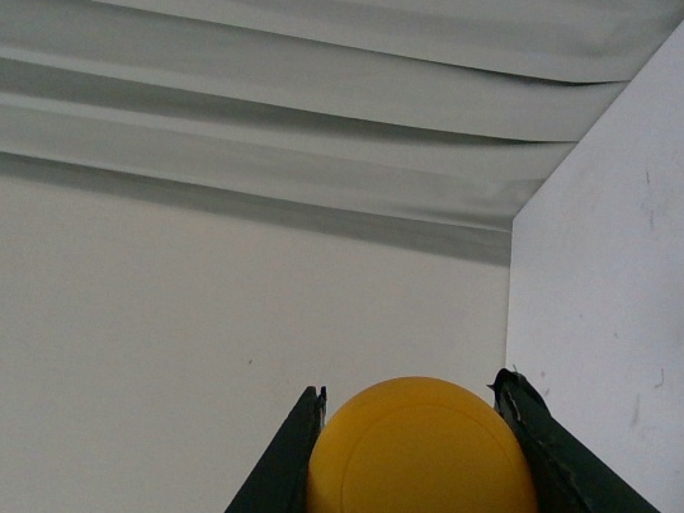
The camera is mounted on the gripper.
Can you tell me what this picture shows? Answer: A rounded yellow-orange object sits between two dark gripper fingers, with pale plain surfaces and folded greyish fabric beyond.
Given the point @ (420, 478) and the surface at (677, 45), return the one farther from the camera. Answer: The surface at (677, 45) is further away.
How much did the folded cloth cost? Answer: The photo doesn't show what the cloth cost, so I can't tell.
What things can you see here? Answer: A rounded object, dark gripper fingers, draped fabric, pale surfaces
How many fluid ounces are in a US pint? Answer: A US pint holds 16 US fluid ounces.
